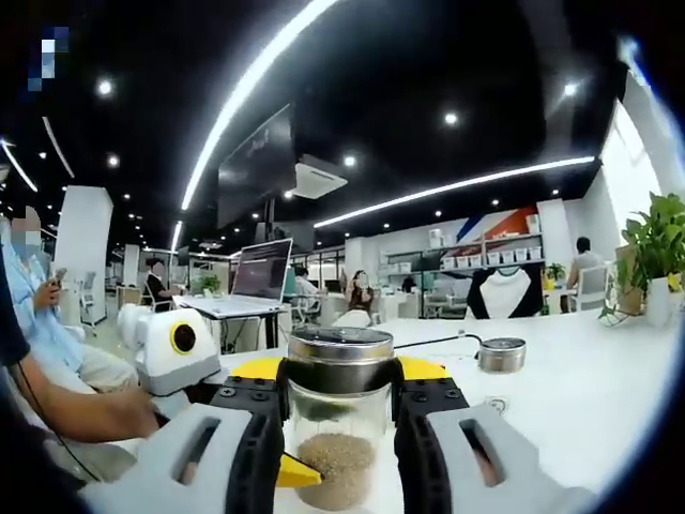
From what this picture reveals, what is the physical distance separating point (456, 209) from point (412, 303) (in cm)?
267.7

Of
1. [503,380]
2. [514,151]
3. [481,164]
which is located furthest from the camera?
[481,164]

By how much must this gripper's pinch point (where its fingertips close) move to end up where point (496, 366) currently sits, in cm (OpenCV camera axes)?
(13.6, 4.8, 3.0)

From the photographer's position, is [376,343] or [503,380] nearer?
[376,343]

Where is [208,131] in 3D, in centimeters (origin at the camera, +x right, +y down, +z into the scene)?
(-171.5, -163.1, 222.8)

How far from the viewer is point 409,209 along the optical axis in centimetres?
515.2

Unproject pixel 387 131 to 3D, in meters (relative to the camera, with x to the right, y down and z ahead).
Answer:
(0.628, -1.667, 2.621)

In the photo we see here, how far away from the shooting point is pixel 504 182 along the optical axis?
11.687 feet

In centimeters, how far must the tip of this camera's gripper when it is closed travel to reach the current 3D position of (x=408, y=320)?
108.4

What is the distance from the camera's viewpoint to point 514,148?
2477mm

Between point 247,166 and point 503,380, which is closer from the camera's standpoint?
point 503,380

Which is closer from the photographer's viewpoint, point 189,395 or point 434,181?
point 189,395

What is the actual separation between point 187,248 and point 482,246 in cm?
592.7

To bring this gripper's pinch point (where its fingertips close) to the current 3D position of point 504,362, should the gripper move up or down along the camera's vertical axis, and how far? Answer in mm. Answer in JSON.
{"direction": "down", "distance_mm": 43}

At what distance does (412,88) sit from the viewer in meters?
1.846

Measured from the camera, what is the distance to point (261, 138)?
2.488 ft

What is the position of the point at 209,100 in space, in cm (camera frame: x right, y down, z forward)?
(-145.7, -174.2, 173.8)

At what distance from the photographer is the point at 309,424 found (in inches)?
3.24

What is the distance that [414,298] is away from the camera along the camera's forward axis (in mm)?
4105

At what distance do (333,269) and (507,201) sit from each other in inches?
187.43

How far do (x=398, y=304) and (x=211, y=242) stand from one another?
5.218 m

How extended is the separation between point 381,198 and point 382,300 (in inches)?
88.32

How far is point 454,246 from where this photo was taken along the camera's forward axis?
4.765 meters

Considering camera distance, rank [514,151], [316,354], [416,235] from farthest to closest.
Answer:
[416,235]
[514,151]
[316,354]

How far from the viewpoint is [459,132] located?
244.7 cm

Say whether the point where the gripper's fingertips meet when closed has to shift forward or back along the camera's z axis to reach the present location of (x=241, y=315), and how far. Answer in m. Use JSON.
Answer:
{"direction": "forward", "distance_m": 0.460}

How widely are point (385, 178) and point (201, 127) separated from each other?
121.89 inches
